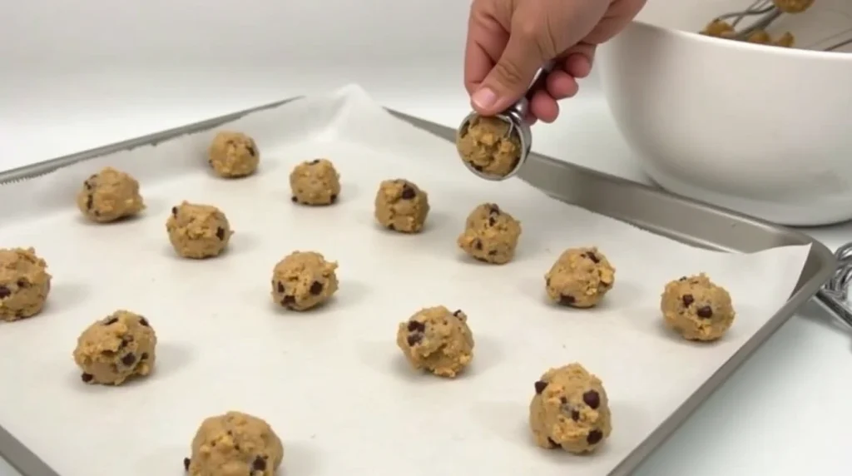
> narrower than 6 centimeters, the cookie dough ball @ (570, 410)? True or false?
true
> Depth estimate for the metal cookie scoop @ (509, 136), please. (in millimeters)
about 806 millimeters
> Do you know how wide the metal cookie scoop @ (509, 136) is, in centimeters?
about 3.9 centimeters
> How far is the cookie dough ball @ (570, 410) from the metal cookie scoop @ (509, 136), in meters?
about 0.205 meters
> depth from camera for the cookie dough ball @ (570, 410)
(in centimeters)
about 65.4 centimeters
